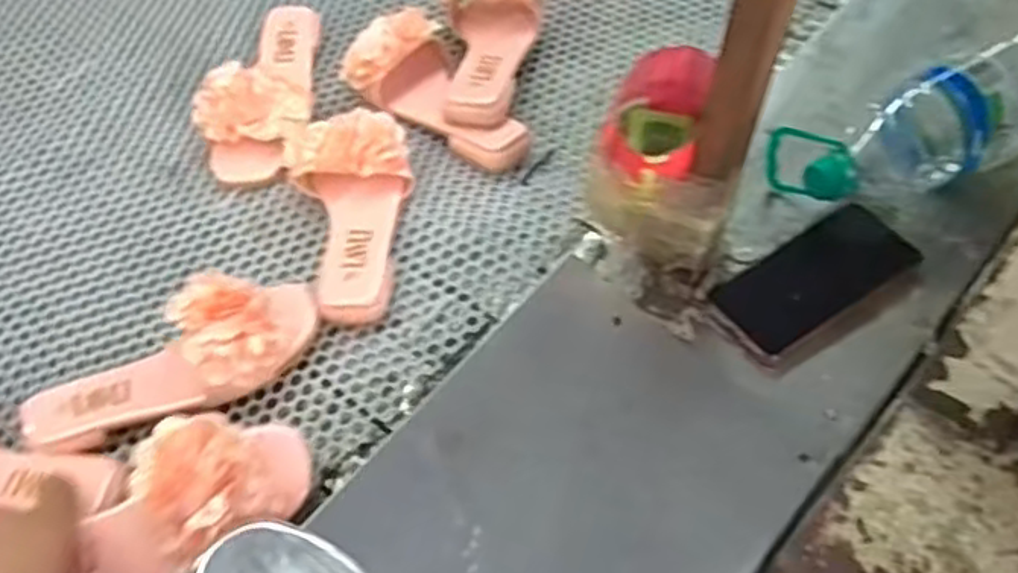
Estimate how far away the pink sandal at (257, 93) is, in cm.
85.3
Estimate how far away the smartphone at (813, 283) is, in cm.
69.0
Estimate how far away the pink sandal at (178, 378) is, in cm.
68.2
